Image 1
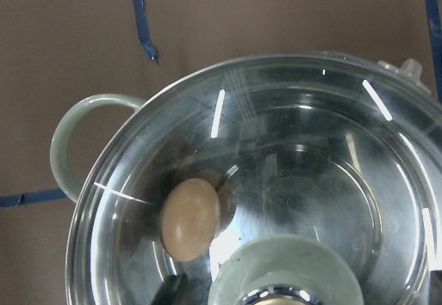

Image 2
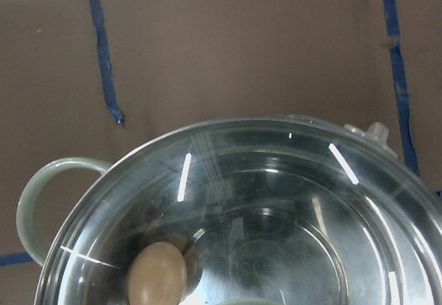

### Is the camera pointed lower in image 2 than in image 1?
no

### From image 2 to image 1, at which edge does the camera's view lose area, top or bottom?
top

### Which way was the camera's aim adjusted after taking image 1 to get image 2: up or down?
up

